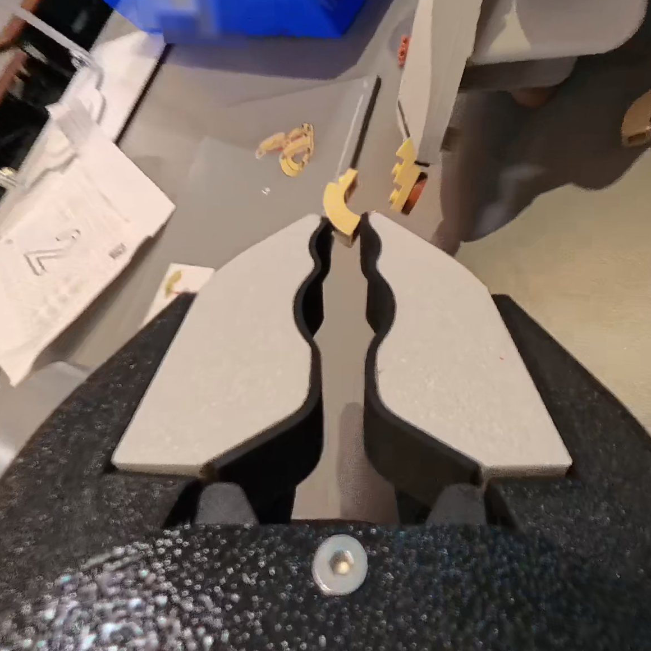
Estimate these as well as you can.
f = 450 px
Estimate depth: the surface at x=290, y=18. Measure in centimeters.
24.1 cm.

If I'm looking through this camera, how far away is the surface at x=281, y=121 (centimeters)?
24.5 cm.

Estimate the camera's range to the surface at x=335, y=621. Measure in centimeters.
5.0 cm.

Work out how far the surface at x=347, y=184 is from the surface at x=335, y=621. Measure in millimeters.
120 mm.

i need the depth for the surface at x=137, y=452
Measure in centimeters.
6.9 cm.

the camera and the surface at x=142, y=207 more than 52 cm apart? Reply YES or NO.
NO.

